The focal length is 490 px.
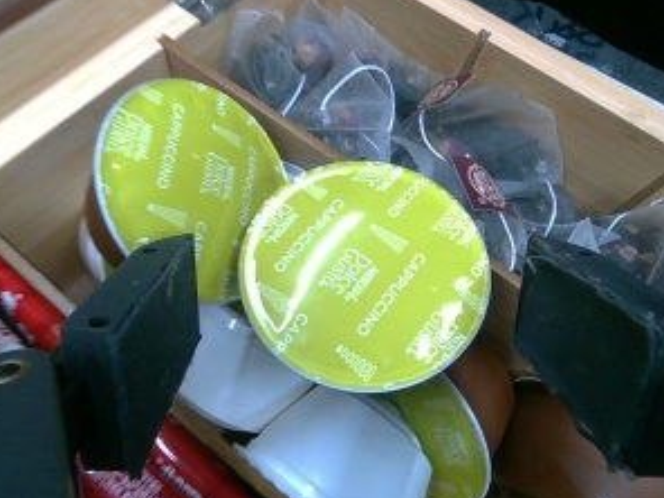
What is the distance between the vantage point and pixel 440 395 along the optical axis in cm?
12.2

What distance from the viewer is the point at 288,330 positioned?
0.103 metres

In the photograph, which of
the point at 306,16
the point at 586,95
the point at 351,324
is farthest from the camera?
the point at 306,16

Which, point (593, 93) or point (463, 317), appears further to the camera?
point (593, 93)

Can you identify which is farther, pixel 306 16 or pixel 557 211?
pixel 306 16

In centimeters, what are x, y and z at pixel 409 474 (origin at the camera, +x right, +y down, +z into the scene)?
(1.9, 5.4, 11.8)

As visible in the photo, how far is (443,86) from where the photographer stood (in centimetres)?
15.9

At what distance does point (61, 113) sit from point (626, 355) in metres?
0.134

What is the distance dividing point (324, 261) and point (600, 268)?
0.053 metres

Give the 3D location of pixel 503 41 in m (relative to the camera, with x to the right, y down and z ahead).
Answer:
(0.053, -0.065, 0.152)

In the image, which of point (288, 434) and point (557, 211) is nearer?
point (288, 434)

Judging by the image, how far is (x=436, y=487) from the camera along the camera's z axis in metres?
0.129

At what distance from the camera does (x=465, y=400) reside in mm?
120

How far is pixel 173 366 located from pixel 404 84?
124 mm

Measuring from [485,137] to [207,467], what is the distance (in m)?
0.122

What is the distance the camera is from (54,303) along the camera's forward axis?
0.106 m

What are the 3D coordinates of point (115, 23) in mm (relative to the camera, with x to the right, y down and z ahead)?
(-62, -64, 135)

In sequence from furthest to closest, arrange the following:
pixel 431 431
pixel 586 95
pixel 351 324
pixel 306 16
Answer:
pixel 306 16, pixel 586 95, pixel 431 431, pixel 351 324

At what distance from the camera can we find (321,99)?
15.2 cm

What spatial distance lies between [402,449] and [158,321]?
0.076 meters

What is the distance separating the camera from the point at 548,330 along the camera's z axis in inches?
3.29

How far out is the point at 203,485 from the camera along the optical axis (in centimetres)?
9.8
